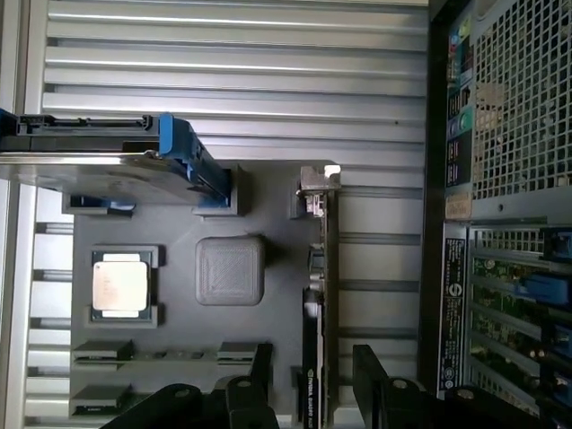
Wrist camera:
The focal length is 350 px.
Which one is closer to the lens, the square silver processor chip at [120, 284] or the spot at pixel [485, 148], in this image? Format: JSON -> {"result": "spot at pixel [485, 148]"}
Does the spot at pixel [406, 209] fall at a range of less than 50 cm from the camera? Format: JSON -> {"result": true}
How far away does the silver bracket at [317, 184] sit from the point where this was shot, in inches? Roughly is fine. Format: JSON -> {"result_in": 7}
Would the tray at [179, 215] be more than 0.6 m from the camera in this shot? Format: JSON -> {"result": false}
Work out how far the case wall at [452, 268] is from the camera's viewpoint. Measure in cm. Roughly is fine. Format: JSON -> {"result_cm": 28}
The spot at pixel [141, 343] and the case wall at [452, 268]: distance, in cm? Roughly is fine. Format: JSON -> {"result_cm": 26}
